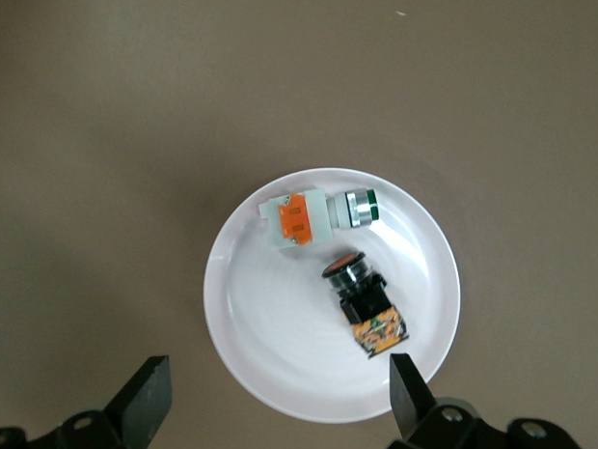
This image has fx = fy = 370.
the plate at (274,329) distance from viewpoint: 289 mm
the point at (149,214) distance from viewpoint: 301 mm
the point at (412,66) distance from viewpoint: 275 mm
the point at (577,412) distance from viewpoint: 267 mm
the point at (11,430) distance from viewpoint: 101 mm
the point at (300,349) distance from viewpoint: 287 mm
